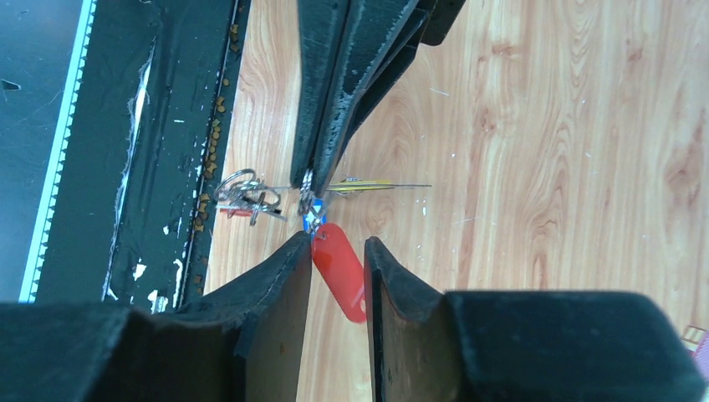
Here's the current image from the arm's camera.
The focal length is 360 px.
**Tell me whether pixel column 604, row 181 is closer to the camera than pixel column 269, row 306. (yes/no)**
no

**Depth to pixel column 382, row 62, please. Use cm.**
about 11.5 centimetres

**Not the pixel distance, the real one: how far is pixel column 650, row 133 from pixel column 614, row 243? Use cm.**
about 14.7 centimetres

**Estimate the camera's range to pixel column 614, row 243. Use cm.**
about 43.0 centimetres

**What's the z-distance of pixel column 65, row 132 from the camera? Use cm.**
about 32.4 centimetres

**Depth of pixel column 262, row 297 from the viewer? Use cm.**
about 8.4 centimetres

